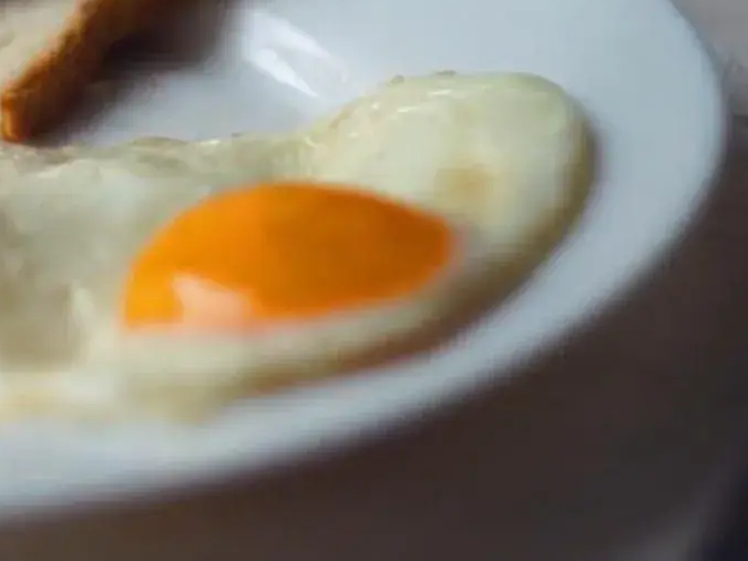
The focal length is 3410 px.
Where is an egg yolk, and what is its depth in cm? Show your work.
Location: (284, 259)
Edges: (126, 281), (454, 234)
Apparent span = sqrt((454 - 126)^2 + (281 - 234)^2) = 331 px
True span: about 4.1 cm
Distance from the camera = focal length * true span / apparent span = 3410 * 4.1 / 331 = 42.2 cm
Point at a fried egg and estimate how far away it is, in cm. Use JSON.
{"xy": [226, 253], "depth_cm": 42.4}
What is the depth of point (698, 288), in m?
0.454
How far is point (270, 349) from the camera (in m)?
0.413
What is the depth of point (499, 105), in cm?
46.5
